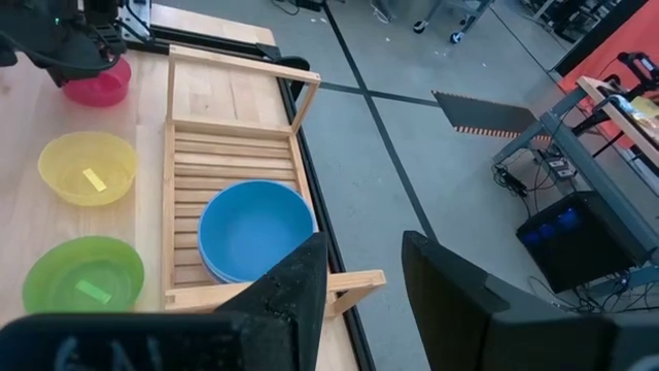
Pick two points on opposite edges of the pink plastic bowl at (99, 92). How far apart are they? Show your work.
Actual span ~ 10.3 cm
Edges: (74, 101), (130, 75)
Span in the image = sqrt((130 - 74)**2 + (101 - 75)**2) = 62 px
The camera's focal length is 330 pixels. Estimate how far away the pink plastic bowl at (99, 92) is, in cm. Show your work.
Distance from the camera = focal length * actual span / span in the image = 330 * 10.3 / 62 = 54.8 cm
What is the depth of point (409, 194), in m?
2.093
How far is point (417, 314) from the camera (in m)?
0.091
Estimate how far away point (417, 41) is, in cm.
351.8
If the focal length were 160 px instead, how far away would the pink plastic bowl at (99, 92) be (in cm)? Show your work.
Distance from the camera = focal length * actual span / span in the image = 160 * 10.3 / 62 = 26.6 cm
